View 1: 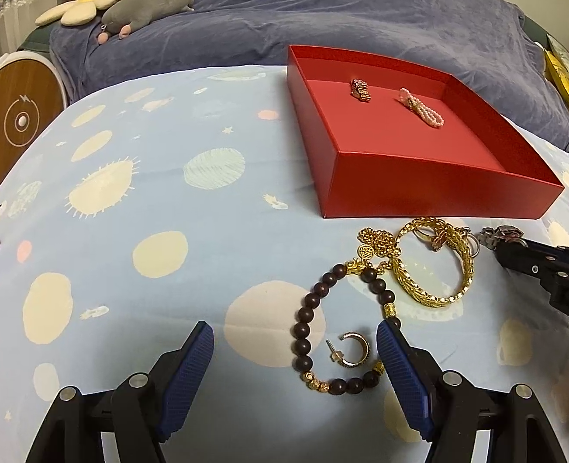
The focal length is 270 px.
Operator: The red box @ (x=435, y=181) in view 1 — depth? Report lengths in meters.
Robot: 0.142
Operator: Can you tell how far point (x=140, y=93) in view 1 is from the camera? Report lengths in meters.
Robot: 0.296
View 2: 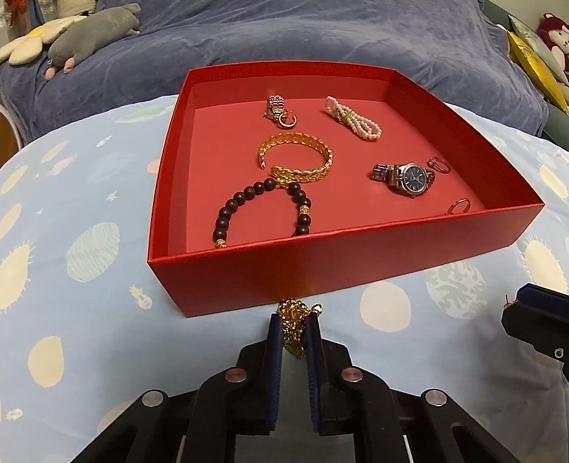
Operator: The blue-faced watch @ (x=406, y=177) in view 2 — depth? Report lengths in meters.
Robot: 0.180
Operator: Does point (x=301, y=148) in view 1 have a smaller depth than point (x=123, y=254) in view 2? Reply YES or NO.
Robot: NO
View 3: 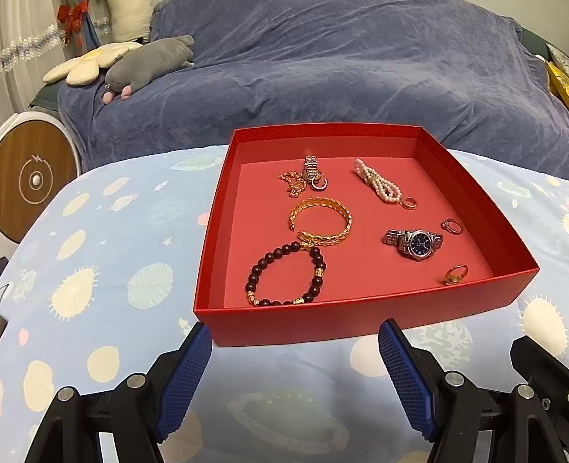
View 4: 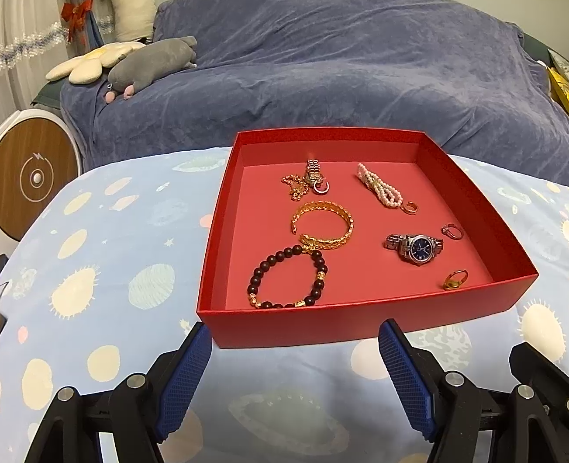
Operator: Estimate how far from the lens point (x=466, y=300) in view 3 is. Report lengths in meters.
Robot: 0.145
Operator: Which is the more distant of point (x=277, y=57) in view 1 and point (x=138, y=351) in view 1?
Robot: point (x=277, y=57) in view 1
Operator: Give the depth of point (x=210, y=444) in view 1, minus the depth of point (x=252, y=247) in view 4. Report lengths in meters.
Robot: -0.146
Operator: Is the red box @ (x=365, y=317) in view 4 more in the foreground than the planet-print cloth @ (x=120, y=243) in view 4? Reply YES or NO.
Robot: YES
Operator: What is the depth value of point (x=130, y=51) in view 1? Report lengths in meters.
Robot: 0.644
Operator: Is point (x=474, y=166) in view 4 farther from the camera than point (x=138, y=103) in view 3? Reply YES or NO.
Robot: NO
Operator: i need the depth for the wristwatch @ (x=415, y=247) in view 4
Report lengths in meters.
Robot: 0.206
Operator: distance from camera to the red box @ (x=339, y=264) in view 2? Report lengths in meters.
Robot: 0.114
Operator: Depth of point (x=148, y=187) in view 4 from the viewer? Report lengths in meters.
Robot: 0.328
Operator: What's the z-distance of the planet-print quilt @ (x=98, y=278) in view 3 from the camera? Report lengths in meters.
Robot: 0.219
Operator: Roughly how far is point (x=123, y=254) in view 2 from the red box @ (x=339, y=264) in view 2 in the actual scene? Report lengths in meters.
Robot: 0.128
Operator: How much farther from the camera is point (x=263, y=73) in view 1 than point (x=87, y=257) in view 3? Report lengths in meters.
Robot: 0.078
